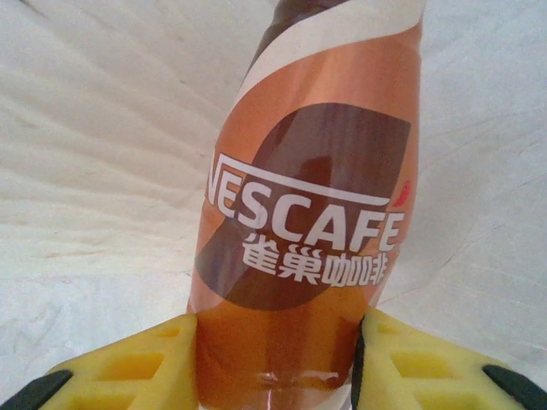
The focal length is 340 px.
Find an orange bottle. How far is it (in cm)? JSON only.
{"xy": [306, 213], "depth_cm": 6.8}
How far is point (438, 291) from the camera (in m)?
0.150
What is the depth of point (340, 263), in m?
0.072
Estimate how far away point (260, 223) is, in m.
0.071
